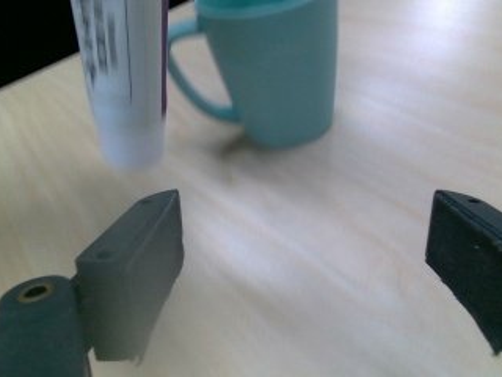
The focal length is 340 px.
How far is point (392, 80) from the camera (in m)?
0.291
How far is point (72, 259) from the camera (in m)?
0.214
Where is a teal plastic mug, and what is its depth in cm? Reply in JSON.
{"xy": [272, 36], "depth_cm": 18.6}
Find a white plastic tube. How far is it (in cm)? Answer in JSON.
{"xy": [120, 25], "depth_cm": 12.0}
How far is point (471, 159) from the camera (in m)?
0.218
